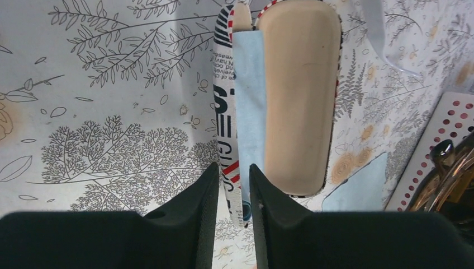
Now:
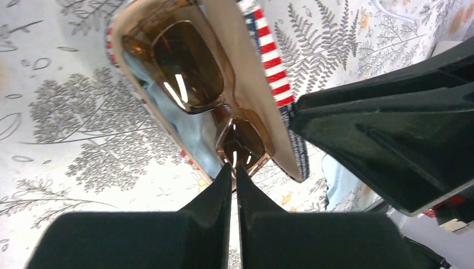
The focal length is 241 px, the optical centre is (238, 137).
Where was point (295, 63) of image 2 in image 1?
hidden
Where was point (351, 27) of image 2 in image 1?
[357, 79]
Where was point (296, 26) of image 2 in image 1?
hidden
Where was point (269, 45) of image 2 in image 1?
moved
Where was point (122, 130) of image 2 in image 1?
[126, 172]
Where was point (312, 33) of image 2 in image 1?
hidden
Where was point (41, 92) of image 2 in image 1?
[54, 137]
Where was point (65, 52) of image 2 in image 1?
[81, 102]
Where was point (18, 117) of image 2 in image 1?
[29, 160]
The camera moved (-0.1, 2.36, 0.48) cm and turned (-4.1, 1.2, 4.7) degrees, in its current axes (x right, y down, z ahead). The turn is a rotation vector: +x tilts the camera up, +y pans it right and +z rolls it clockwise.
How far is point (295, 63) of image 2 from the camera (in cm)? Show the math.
Match in image 1: hidden, so can't triangulate
Depth ≈ 22.6 cm
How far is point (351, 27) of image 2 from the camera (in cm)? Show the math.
Match in image 1: (357, 79)
Lens distortion: small
Corrected for the turn = (357, 79) rotated by (4.1, -1.2, -4.7) degrees = (347, 52)
Disparity in y = 52 − 27 = 25 px
Pixels from centre = 52 − 137 = -85 px
Depth = (focal length × move down − pixels from centre × move ahead) / disparity = (241 × 2.36 − (-85) × 0.48) / 25 = (568.76 − (-40.8)) / 25 = 609.56 / 25 = 24.4 cm
